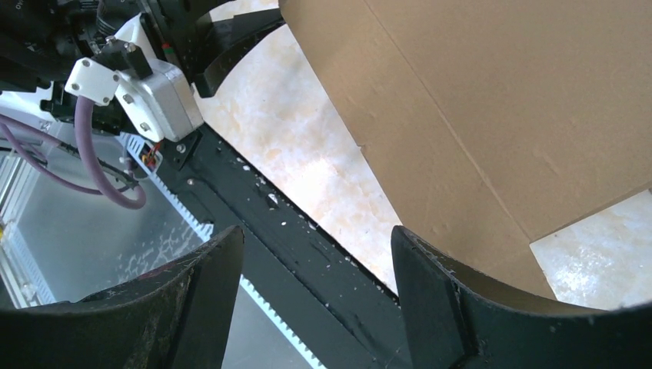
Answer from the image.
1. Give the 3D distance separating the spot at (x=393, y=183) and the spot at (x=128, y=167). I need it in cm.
50.1 centimeters.
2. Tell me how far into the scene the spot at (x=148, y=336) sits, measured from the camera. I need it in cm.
6.6 centimeters.
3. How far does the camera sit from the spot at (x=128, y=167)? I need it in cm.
55.5 centimeters.
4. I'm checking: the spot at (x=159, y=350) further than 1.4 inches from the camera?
Yes.
